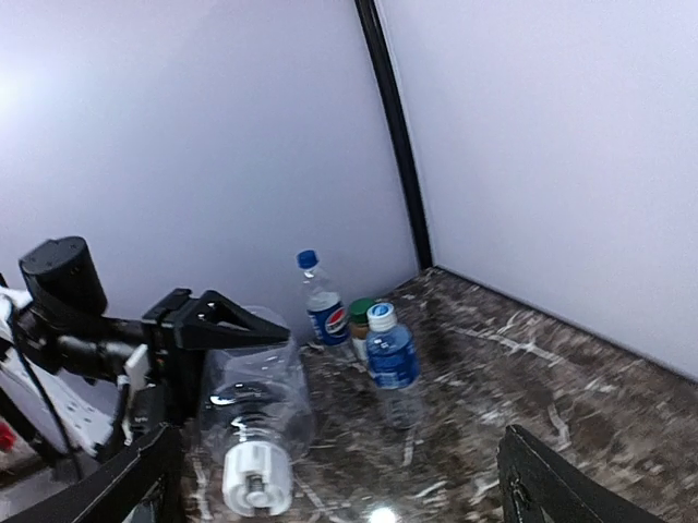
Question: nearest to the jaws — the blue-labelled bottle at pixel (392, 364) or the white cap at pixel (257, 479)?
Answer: The white cap

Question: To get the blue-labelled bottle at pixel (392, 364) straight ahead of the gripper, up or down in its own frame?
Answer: Down

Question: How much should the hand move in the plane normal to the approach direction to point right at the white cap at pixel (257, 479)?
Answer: Left 39 mm, then down 71 mm

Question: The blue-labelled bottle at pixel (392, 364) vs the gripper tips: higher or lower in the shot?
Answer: Higher

